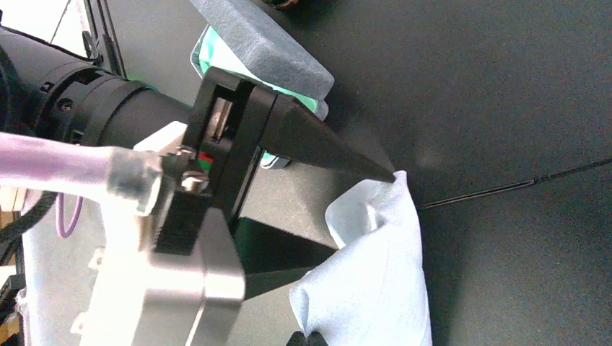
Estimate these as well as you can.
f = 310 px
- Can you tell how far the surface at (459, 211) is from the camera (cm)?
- About 17.2 cm.
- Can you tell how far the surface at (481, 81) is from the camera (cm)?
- About 17.0 cm.
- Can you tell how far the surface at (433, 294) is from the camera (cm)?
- About 17.7 cm.
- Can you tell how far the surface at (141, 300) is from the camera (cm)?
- About 6.2 cm.
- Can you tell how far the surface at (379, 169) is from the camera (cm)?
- About 15.7 cm.
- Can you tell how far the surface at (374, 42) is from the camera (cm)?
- About 20.9 cm.
